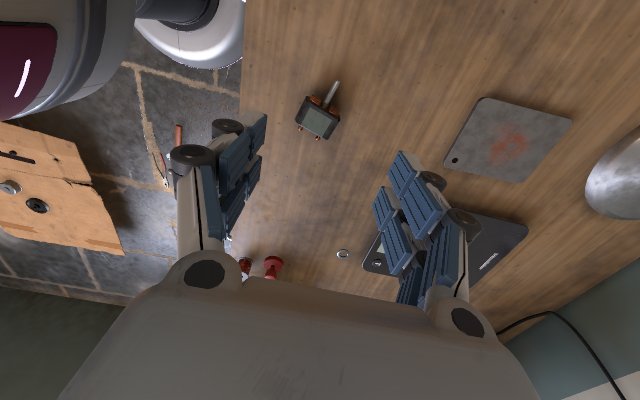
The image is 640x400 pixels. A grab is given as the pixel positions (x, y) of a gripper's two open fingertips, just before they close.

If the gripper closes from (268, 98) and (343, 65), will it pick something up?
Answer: No

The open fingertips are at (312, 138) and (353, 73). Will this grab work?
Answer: Yes

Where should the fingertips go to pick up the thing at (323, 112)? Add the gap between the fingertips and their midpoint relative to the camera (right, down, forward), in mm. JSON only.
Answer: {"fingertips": [[298, 88], [348, 119]], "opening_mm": 67, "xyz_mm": [5, -111, 273]}

